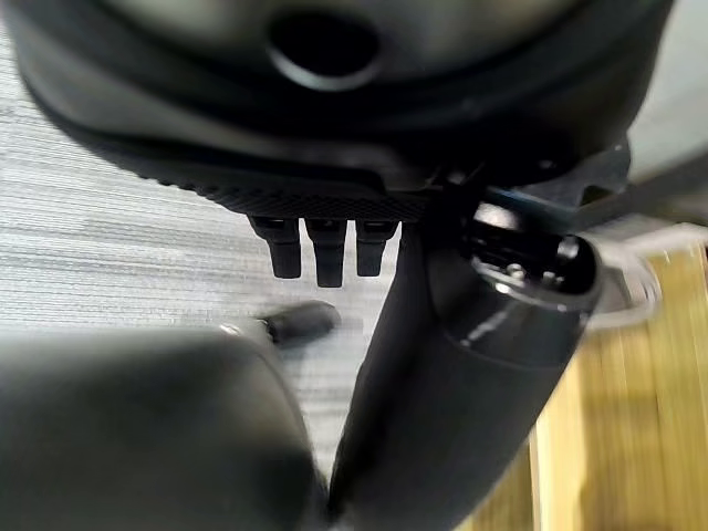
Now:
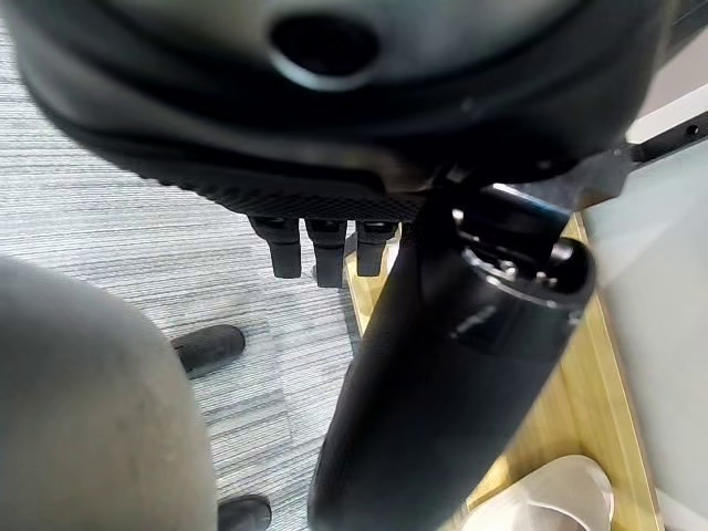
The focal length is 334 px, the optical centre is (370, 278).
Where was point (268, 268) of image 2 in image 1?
hidden
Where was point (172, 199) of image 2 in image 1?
hidden
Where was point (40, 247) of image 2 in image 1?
[195, 215]
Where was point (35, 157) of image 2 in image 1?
hidden
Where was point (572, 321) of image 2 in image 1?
on the gripper
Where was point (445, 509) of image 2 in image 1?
on the gripper
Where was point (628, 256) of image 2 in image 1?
out of view
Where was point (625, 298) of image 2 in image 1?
out of view
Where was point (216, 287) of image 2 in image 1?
hidden
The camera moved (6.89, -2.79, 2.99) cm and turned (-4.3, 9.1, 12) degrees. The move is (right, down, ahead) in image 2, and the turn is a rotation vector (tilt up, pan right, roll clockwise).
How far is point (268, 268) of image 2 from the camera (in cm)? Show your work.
Same point in image 1: hidden, so can't triangulate
Estimated depth ~ 57.3 cm
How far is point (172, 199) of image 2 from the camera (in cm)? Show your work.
Same point in image 1: hidden, so can't triangulate
Estimated depth ~ 52.8 cm
